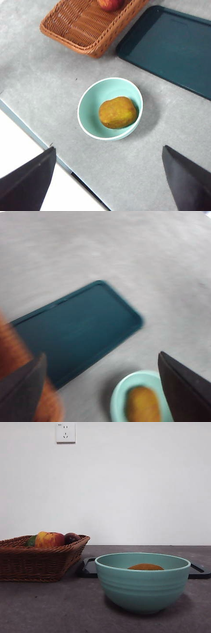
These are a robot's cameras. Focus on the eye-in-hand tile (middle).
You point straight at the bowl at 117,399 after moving 2.5 cm right and 21.6 cm down.
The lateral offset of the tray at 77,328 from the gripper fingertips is 5.4 cm left.
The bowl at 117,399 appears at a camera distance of 38.5 cm.
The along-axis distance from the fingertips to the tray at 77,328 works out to 30.9 cm.
